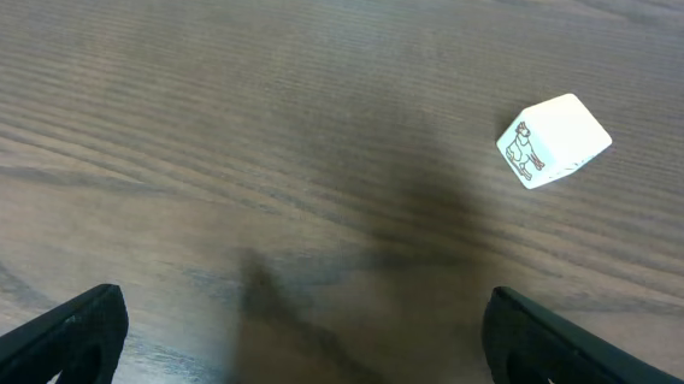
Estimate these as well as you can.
**Checking alignment with the animal-picture block: does the arm go left or right? Answer in JSON.**
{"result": "right"}

**tcp to the animal-picture block along the approach axis, how far
I need it in centimetres. A rough figure will do. Answer in JSON.**
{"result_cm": 9}

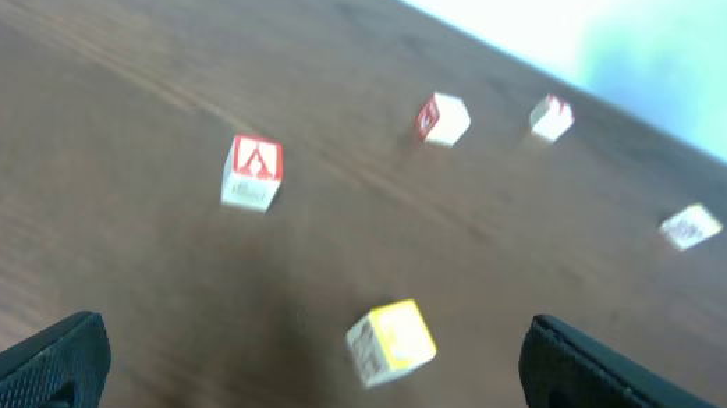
**Checking alignment with the yellow cube: does the arm go left or right? Answer in JSON.**
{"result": "right"}

**tcp to the yellow cube along the approach axis, how far
I need it in centimetres. A rough figure will do. Answer in JSON.**
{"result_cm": 10}

